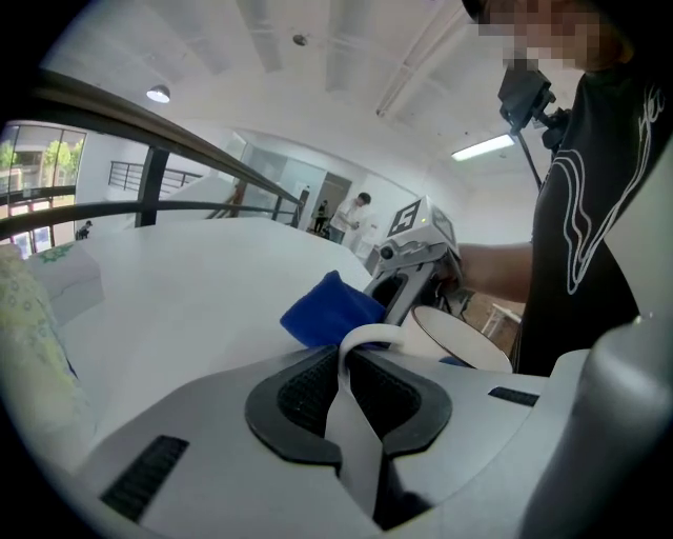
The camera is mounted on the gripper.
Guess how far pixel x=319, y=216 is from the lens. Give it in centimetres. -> 404.1 centimetres.
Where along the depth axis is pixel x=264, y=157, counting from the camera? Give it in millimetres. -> 3397 millimetres.
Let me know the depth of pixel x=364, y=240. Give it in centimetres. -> 328.8 centimetres.
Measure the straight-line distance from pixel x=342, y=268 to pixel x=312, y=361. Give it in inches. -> 17.9 inches.
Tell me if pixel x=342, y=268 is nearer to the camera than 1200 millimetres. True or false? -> True.
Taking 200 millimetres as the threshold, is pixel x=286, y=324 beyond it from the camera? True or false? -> False.
